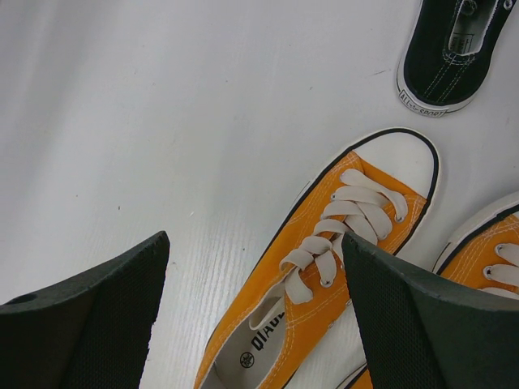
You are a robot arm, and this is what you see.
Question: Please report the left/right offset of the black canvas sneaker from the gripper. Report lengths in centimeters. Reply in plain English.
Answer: In the left-right direction, the black canvas sneaker is displaced from the claw by 12.6 centimeters right.

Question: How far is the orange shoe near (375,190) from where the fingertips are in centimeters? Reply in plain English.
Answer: The separation between the fingertips and the orange shoe near (375,190) measures 11.0 centimeters.

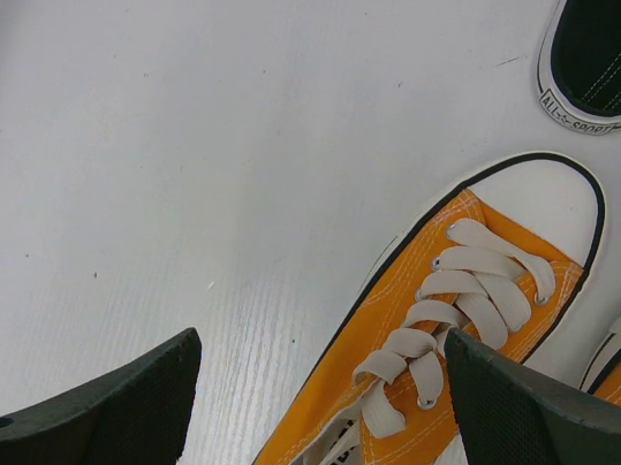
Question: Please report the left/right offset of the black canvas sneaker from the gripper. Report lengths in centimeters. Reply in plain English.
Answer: In the left-right direction, the black canvas sneaker is displaced from the claw by 12.1 centimeters right.

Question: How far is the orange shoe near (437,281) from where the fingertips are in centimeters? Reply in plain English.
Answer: The separation between the fingertips and the orange shoe near (437,281) measures 7.3 centimeters.

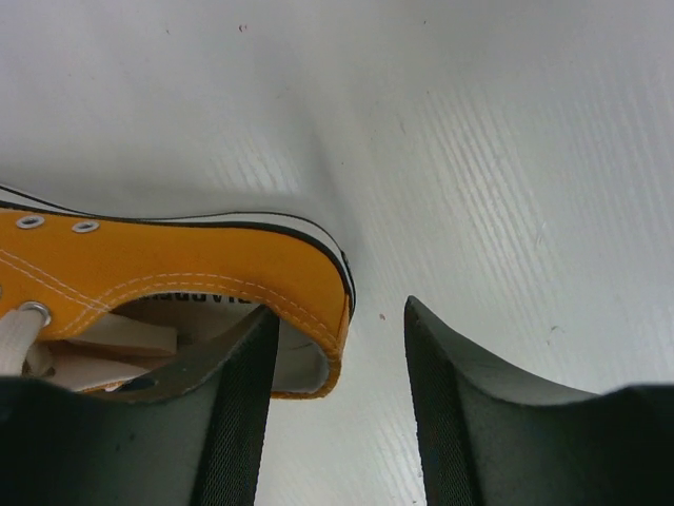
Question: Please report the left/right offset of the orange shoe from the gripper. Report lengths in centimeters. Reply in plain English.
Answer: In the left-right direction, the orange shoe is displaced from the claw by 7.1 centimeters left.

